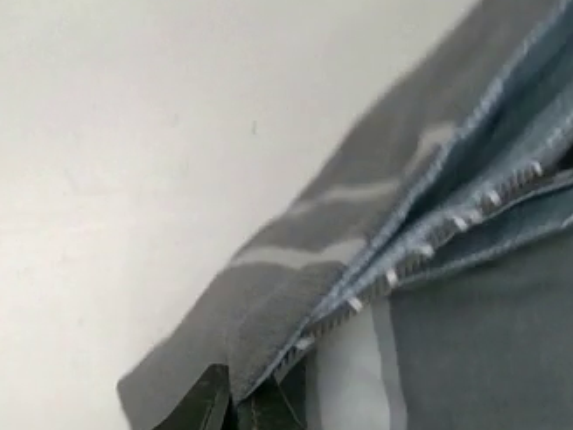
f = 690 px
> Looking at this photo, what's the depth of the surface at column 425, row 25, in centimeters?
25.9
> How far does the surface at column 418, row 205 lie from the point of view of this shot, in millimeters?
230
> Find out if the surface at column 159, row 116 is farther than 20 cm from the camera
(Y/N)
Y.
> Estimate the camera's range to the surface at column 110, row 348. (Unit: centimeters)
30.7
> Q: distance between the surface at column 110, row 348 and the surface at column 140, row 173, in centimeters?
8.1
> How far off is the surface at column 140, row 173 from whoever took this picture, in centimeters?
30.9
